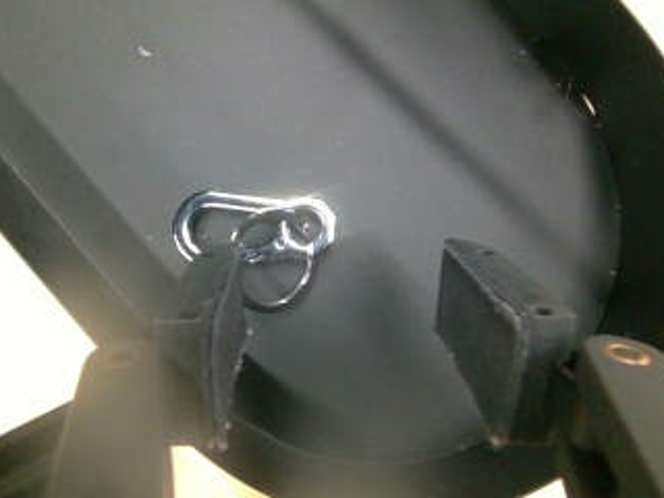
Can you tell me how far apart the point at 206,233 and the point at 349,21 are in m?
0.081

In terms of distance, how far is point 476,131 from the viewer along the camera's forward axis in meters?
0.145

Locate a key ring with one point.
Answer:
(279, 279)

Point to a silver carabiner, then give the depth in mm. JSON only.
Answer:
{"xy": [252, 223], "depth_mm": 140}

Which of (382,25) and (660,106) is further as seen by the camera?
(382,25)

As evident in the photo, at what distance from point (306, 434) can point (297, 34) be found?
126mm

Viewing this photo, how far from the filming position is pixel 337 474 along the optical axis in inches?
5.40

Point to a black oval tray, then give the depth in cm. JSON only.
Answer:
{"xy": [121, 102], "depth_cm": 13.8}

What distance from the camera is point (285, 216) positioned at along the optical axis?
0.140 m

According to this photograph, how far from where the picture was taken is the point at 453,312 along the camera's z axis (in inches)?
3.81

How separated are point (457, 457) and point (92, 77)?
16.4 cm

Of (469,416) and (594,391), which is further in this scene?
(469,416)

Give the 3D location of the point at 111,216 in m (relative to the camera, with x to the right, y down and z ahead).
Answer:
(-0.070, -0.010, 0.137)

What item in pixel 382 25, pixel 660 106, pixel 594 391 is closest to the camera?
pixel 594 391

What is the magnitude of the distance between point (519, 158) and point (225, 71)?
0.097 metres

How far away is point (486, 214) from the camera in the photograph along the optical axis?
0.144m

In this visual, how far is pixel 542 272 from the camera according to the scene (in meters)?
0.144

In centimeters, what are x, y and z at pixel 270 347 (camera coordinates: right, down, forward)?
(-1.9, 3.1, 13.9)

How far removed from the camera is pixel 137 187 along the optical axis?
0.453 ft

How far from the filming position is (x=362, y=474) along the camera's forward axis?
13.8 cm
